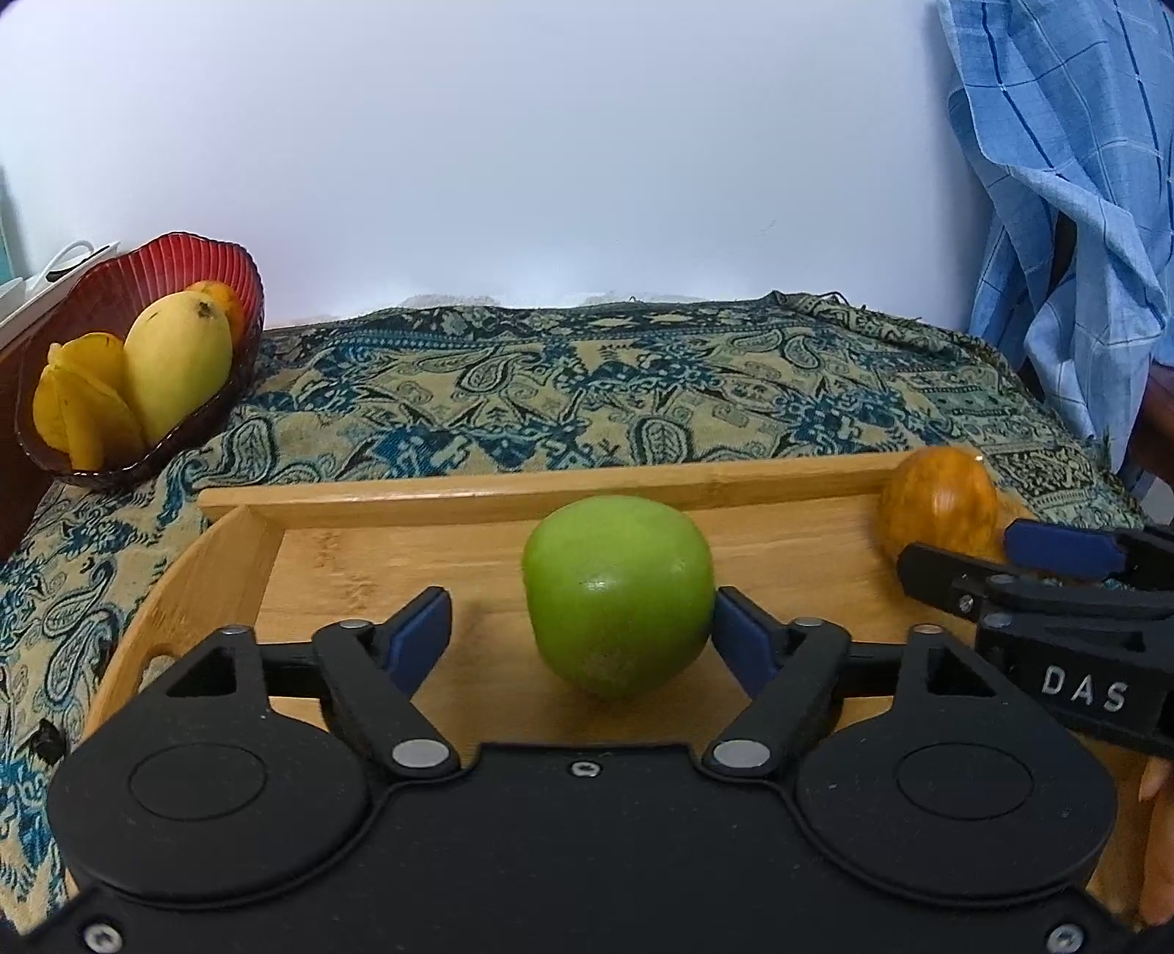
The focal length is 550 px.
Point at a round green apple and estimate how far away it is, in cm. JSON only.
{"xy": [617, 574], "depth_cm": 12.9}
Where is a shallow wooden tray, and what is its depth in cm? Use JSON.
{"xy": [287, 561], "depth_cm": 20.2}
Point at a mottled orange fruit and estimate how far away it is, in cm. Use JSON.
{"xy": [939, 498], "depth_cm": 17.3}
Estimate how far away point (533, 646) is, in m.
0.18
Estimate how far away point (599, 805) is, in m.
0.05
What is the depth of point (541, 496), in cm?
21.6
